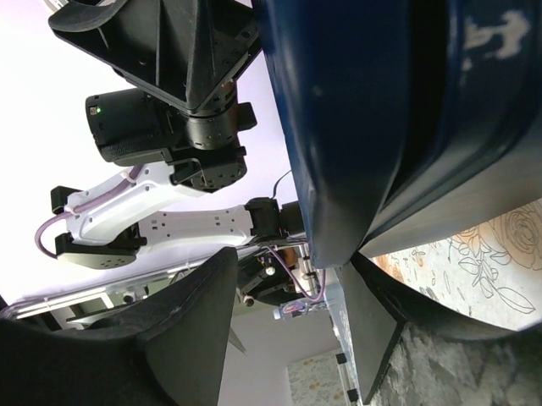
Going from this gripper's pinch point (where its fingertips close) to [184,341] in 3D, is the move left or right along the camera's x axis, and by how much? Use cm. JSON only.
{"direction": "left", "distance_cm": 2.7}

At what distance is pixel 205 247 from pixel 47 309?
1.693 feet

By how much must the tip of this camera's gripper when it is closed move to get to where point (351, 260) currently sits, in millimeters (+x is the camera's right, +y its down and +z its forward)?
(20, -1, -26)

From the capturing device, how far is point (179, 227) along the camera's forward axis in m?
0.60

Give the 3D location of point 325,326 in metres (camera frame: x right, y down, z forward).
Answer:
(0.416, 0.933, 2.743)

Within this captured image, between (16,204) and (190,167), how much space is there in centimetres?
81.9

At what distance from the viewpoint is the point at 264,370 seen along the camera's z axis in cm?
253.2

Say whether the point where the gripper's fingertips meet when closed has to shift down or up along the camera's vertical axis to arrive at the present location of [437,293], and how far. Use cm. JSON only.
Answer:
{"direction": "down", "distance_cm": 3.3}

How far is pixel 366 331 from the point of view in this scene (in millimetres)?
102

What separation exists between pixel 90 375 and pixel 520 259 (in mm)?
134

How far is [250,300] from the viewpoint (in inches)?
66.81

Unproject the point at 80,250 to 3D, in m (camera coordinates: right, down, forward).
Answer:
(-0.243, 0.061, 0.479)

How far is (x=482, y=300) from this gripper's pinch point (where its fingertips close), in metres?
0.09

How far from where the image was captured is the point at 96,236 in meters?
0.48

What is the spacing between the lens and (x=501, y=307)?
14.2cm

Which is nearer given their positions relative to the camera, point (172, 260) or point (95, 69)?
point (95, 69)

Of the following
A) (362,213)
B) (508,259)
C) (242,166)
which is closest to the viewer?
(362,213)

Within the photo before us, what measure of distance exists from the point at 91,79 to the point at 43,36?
0.380 ft

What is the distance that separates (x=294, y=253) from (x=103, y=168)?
3.343ft

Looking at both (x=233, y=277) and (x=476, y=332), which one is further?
(x=233, y=277)

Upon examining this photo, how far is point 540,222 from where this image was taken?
4.29 inches

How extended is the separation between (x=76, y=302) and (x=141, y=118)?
3.332 ft

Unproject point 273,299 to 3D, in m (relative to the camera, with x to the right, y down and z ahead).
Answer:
(0.012, 0.462, 1.759)

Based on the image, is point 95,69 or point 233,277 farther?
point 95,69

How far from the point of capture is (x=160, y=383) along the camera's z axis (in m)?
0.07

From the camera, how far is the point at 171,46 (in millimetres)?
194

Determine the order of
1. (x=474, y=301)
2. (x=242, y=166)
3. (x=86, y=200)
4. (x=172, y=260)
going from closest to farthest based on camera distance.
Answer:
(x=474, y=301)
(x=242, y=166)
(x=86, y=200)
(x=172, y=260)
